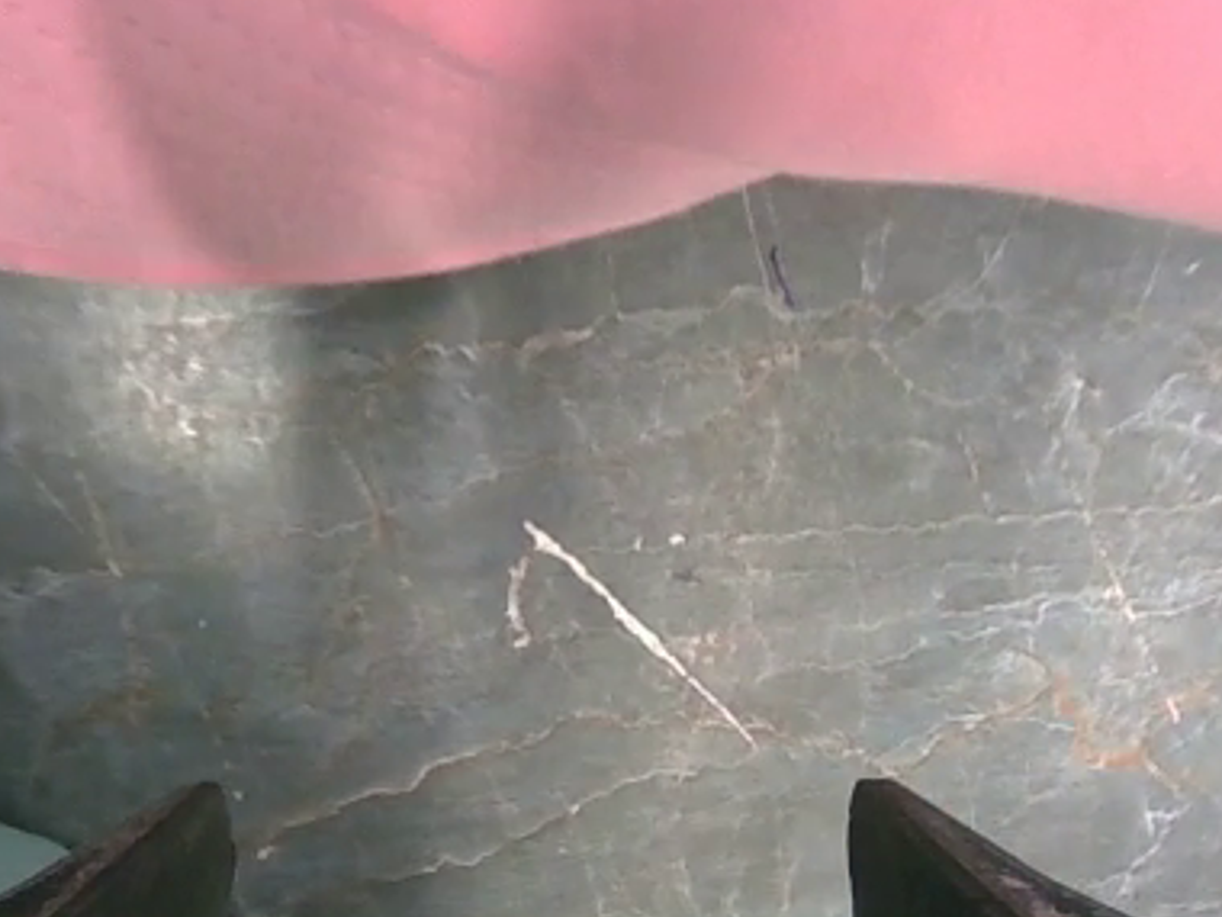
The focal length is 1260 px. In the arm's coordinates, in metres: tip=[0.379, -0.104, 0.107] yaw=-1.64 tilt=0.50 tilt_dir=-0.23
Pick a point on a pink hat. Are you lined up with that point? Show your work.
Pink hat: at (464, 53)
Where the gripper would land: (496, 568)
Error right in the image: about -0.006 m
Error up in the image: about 0.082 m
Image right, in the arm's axes = (cos(yaw), sin(yaw)) = (cos(-1.64), sin(-1.64)) = (-0.069, -0.998)
Image up, in the arm's axes = (-sin(yaw), cos(yaw)) = (0.998, -0.069)
Move = error right * image right + error up * image up = -0.006 * (-0.069, -0.998) + 0.082 * (0.998, -0.069) = (0.082, 0.000) m
New position = tip + move = (0.379, -0.104) + (0.082, 0.000) = (0.461, -0.104) m
Length of the move = sqrt(0.082^2 + 0.000^2) = 0.082 m
Lined up (within 0.02 m)? 0.082 >= 0.02, so no
